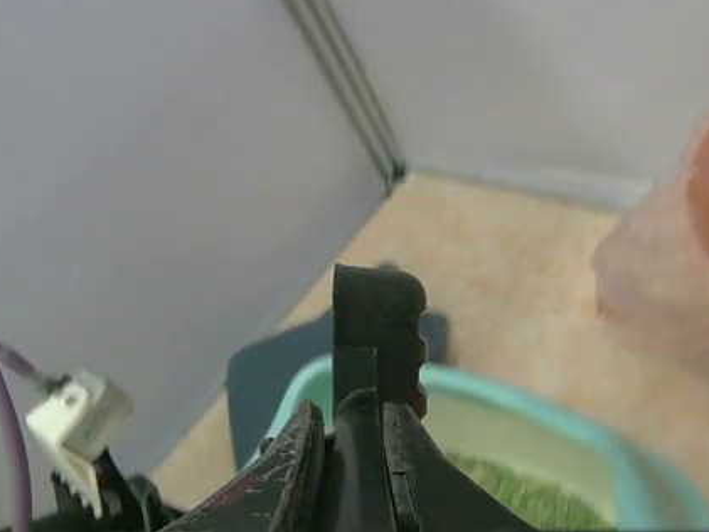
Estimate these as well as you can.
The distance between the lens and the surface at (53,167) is 25.6 in.
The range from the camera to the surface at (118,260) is 28.2 in.
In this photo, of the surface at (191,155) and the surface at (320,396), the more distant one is the surface at (191,155).
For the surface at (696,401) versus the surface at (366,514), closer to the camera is the surface at (366,514).
